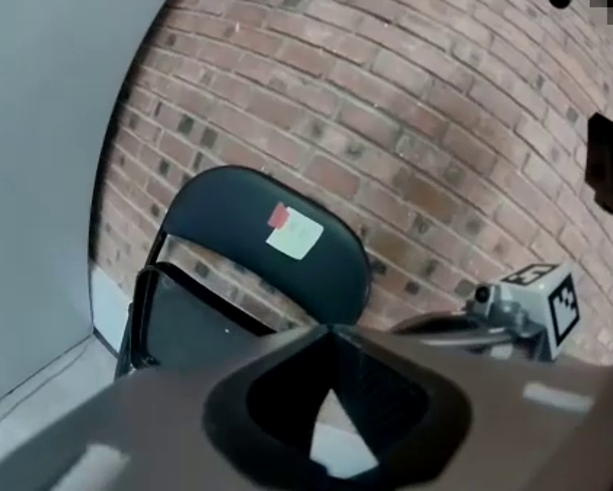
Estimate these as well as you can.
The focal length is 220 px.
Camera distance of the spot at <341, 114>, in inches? Roughly 13.9 inches.
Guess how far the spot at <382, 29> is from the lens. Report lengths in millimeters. Roughly 280 millimeters.
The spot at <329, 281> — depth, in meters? Roughly 0.409 meters.
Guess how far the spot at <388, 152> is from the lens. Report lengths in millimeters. Roughly 355 millimeters.
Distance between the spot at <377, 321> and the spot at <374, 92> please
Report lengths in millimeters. Roughly 465 millimeters.
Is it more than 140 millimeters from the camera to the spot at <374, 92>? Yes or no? Yes.
